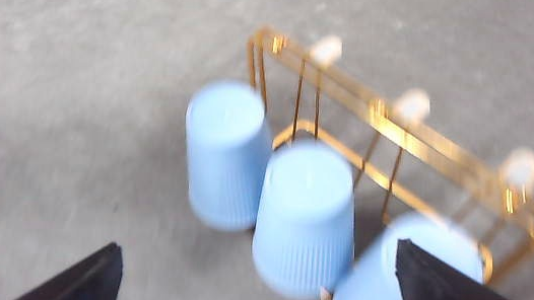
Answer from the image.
What's the approach-axis offset to the blue cup at (x=303, y=244) from the fingertips? Measure in cm. Reply in plain English.
About 15.0 cm.
